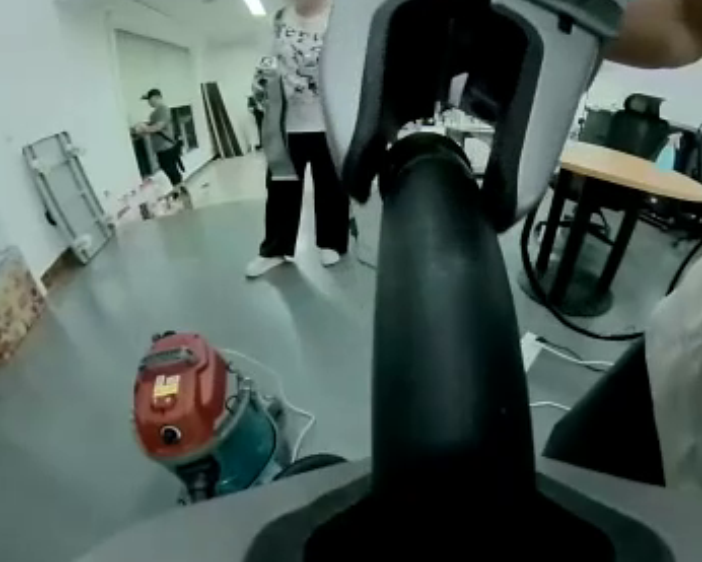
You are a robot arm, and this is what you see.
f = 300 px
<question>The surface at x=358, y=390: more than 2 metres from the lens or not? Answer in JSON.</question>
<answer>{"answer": false}</answer>
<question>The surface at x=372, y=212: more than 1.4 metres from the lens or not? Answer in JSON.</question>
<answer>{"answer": true}</answer>
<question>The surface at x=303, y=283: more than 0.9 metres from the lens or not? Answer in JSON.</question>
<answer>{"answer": true}</answer>
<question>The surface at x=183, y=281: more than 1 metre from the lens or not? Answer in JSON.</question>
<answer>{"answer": true}</answer>
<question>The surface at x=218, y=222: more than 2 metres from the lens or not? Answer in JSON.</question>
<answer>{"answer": true}</answer>
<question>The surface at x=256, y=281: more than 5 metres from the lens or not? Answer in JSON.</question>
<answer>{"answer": false}</answer>
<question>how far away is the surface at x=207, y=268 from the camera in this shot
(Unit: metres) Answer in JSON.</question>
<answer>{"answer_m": 2.14}</answer>
